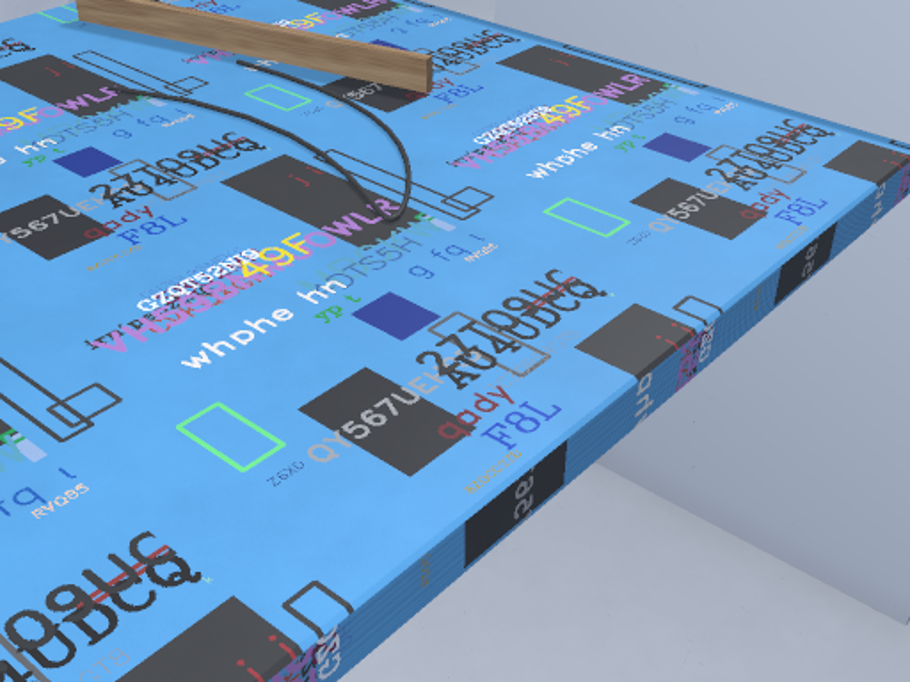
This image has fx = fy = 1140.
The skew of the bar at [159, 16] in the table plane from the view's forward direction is 63 degrees.
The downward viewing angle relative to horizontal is 35 degrees.
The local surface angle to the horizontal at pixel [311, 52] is 90 degrees.
